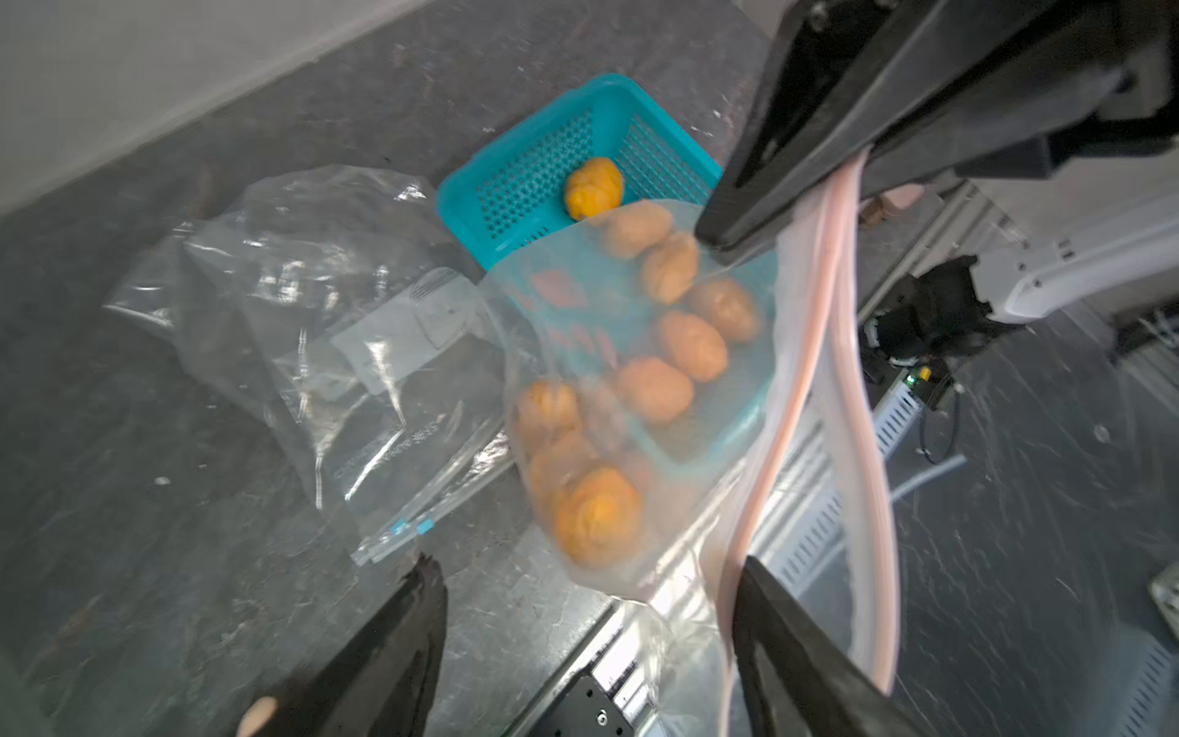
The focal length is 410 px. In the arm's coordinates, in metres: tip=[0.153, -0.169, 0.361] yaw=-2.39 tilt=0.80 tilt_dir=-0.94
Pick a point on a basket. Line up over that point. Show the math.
Basket: pixel (501, 201)
Spot straight below the gripper: (545, 520)
Offset right in the image ≈ -0.061 m
Offset up in the image ≈ 0.314 m
Image right, in the arm's axes = (cos(yaw), sin(yaw)) = (cos(-2.39), sin(-2.39)) = (-0.731, -0.683)
Image up, in the arm's axes = (-sin(yaw), cos(yaw)) = (0.683, -0.731)
Move = offset right × image right + offset up × image up = -0.061 × (-0.731, -0.683) + 0.314 × (0.683, -0.731) = (0.259, -0.188) m
Target = tip + move = (0.153, -0.169) + (0.259, -0.188) = (0.412, -0.357) m
Distance to move = √(0.259² + (-0.188)²) = 0.320 m
Already lined up (within 0.02 m)? 0.320 ≥ 0.02, so no
